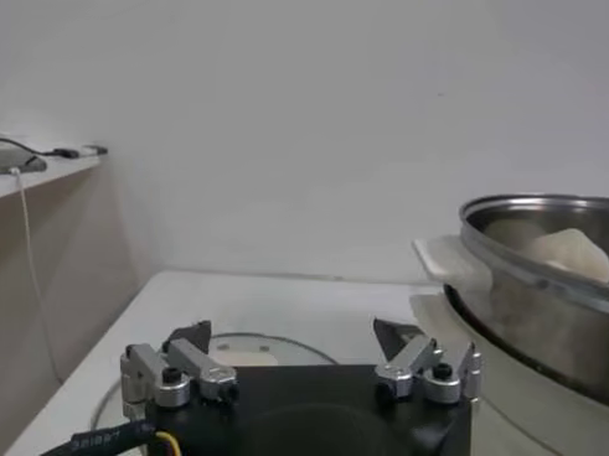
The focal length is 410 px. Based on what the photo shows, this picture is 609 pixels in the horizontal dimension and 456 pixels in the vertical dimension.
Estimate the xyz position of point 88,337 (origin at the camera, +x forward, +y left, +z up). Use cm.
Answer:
(77.7, 43.2, -21.9)

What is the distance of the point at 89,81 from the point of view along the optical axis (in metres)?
0.637

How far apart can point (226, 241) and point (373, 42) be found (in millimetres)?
401

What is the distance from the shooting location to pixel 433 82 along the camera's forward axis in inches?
25.28

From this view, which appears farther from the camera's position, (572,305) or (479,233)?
(479,233)

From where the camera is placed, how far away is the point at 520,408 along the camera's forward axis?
0.297 meters

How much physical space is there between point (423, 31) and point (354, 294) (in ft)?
1.373

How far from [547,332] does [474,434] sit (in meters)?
0.123

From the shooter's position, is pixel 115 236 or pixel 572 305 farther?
pixel 115 236

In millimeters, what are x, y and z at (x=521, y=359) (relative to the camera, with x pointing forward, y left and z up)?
(285, -146, -89)

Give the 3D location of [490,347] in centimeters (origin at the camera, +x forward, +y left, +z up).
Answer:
(30.8, -13.6, -8.8)

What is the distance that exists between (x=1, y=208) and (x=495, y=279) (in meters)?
0.789

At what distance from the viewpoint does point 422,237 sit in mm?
719

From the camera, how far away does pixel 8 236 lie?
706 mm

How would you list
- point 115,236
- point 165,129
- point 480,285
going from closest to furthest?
point 480,285, point 165,129, point 115,236

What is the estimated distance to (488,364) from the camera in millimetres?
315

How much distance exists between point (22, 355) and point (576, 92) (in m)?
1.102

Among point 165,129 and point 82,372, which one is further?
point 165,129

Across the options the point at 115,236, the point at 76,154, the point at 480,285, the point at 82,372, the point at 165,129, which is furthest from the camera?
the point at 115,236

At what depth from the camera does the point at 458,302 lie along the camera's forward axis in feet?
1.162

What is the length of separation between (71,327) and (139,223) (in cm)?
27.3

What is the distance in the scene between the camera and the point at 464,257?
0.332 m

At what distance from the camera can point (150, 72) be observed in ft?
2.082
